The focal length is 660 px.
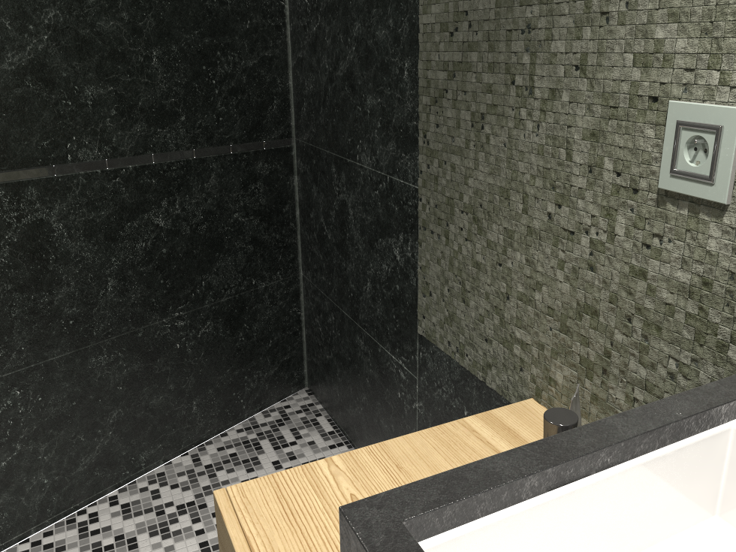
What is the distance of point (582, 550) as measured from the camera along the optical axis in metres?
0.64

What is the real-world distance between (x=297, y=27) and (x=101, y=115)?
75 cm

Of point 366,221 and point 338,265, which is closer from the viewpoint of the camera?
point 366,221

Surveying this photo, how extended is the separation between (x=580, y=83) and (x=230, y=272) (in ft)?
5.54

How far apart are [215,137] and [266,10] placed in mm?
495

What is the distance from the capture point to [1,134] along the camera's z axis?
72.8 inches

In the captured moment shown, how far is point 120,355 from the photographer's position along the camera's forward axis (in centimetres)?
223

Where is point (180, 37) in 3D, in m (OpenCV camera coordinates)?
(-0.58, -0.74, 2.16)

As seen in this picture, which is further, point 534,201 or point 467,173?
point 467,173

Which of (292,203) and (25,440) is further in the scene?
(292,203)

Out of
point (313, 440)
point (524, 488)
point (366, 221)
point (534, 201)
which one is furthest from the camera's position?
point (313, 440)

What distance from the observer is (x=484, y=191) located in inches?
55.3

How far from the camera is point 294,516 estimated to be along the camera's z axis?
1036mm

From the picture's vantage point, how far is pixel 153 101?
7.02 ft

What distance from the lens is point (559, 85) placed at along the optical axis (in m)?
1.13

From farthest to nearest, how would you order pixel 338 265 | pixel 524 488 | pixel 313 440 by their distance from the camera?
pixel 313 440 > pixel 338 265 > pixel 524 488

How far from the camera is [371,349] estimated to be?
2171 mm

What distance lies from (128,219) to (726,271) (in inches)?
70.8

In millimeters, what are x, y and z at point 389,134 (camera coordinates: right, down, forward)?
(60, -387, 1811)

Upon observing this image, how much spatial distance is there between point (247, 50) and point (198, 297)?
87cm

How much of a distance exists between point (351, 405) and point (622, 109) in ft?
5.51

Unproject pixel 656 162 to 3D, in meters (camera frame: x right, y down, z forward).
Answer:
(0.44, -0.17, 0.95)

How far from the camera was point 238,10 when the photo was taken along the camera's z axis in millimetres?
2297
